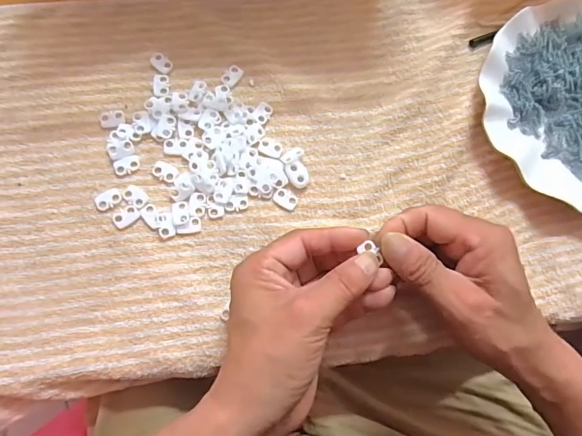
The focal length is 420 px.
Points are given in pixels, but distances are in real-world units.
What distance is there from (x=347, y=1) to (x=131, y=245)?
0.272m

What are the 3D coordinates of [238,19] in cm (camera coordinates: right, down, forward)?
(-4.4, -16.6, 34.7)

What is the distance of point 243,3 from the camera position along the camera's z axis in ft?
1.157

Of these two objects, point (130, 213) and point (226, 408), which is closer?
point (226, 408)

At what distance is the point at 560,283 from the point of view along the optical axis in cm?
33.0

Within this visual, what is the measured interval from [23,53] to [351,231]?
29.1cm

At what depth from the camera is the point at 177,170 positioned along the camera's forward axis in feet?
1.049

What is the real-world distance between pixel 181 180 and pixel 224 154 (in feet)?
0.124

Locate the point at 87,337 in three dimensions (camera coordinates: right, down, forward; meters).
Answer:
(-0.141, 0.083, 0.297)

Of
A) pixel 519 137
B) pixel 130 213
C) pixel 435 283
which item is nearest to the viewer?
pixel 435 283

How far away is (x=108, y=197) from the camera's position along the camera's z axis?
31.2 cm

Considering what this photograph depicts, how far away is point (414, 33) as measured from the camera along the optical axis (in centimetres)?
36.2

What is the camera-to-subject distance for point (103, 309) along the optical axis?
30.2 cm

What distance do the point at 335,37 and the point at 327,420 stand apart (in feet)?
1.069

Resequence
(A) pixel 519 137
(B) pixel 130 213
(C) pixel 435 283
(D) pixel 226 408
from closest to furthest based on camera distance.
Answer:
(D) pixel 226 408 < (C) pixel 435 283 < (B) pixel 130 213 < (A) pixel 519 137

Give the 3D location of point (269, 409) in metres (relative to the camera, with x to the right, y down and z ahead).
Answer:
(-0.011, 0.101, 0.229)

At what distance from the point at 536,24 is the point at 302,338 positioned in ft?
1.075

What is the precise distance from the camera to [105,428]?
0.322m

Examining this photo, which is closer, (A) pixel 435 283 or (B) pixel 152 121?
(A) pixel 435 283

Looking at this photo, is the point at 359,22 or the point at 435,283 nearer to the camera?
the point at 435,283

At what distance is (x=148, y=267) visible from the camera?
1.012ft

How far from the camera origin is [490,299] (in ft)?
0.813

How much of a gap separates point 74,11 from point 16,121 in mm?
104
